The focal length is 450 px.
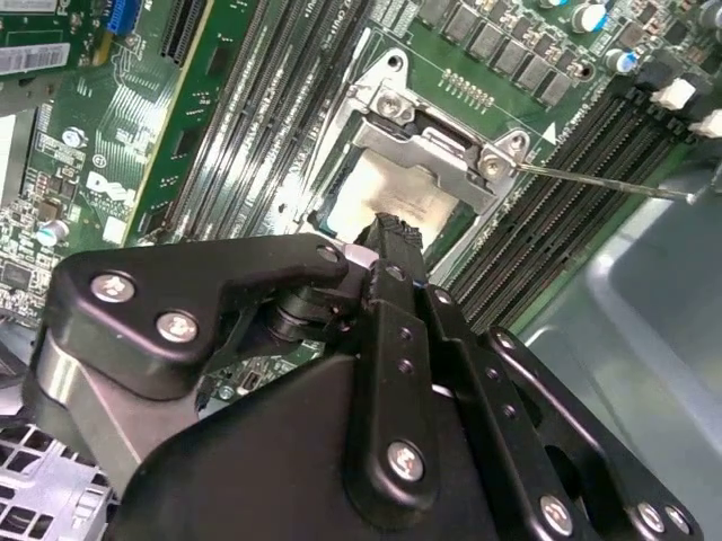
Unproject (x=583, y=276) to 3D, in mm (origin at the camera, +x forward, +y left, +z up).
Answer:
(200, -101, -4)

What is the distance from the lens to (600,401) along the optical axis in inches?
6.51

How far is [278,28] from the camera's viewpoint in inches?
5.92

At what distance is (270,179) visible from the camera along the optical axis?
17.7 cm

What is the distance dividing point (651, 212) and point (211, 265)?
0.595ft

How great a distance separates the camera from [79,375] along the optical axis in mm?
66

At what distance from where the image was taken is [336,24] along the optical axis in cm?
15.0

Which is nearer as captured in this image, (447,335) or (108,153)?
(447,335)

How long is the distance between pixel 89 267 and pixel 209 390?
7.11 inches

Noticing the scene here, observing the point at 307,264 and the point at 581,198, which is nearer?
the point at 307,264

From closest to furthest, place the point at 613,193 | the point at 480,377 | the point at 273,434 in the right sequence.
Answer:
the point at 273,434, the point at 480,377, the point at 613,193

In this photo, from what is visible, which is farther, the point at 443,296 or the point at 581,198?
the point at 581,198

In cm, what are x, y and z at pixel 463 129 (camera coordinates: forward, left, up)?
(16.5, -3.8, 5.1)

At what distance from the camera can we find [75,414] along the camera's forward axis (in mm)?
68

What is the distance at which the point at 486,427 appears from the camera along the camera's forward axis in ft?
0.260

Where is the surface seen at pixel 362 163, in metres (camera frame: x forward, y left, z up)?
(0.169, -0.001, 0.039)

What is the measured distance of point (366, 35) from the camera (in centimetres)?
15.2

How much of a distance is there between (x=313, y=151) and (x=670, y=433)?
6.08 inches

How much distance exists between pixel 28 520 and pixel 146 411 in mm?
217

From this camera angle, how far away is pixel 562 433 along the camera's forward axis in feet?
0.326

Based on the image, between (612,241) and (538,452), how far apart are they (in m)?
0.147

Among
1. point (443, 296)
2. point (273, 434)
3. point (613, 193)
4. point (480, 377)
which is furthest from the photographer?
point (613, 193)
